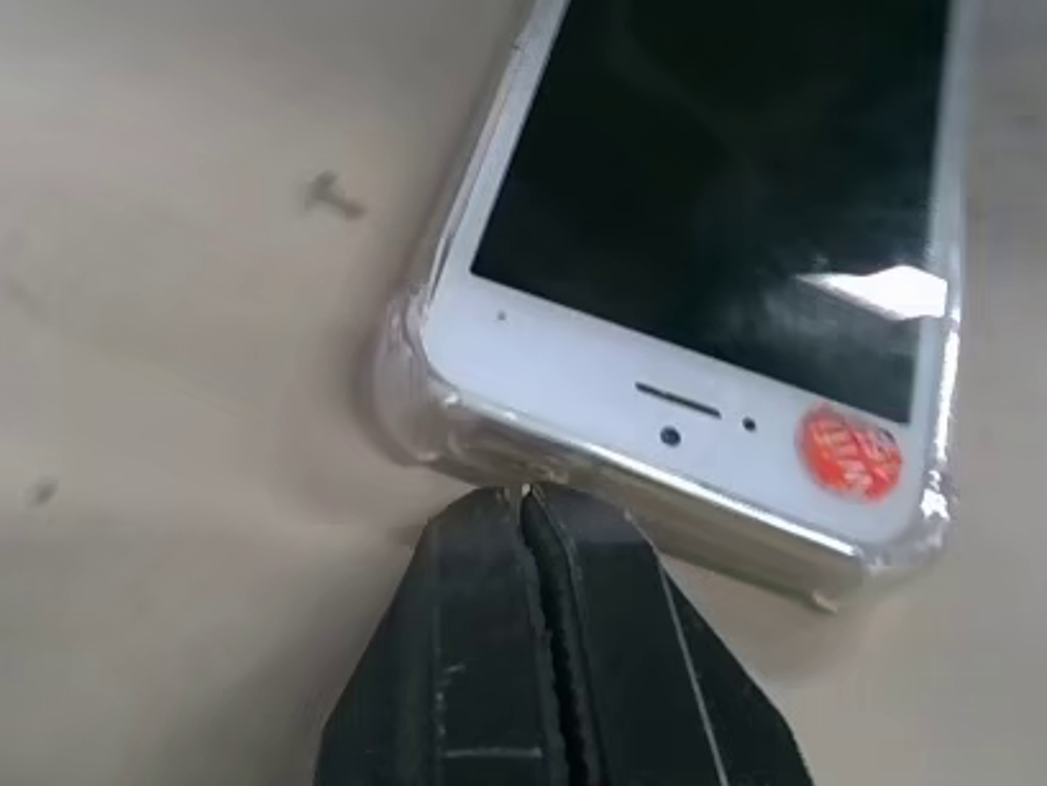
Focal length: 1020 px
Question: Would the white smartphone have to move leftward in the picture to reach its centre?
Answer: yes

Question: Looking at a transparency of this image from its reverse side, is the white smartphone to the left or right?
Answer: left

